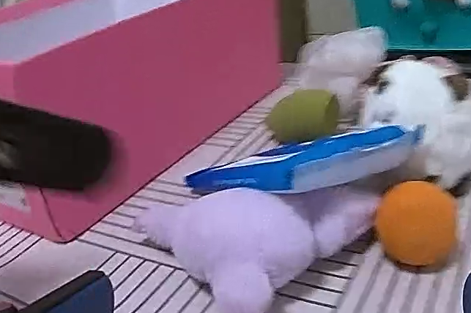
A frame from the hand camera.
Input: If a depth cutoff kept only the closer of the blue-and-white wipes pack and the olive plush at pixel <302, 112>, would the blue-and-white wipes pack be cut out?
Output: no
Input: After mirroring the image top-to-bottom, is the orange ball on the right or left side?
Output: right
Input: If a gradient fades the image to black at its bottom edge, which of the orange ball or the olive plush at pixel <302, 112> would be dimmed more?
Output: the orange ball
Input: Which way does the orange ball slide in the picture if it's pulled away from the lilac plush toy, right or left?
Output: right
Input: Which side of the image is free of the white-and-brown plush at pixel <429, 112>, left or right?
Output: left
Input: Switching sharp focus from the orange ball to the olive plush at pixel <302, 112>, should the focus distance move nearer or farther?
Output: farther
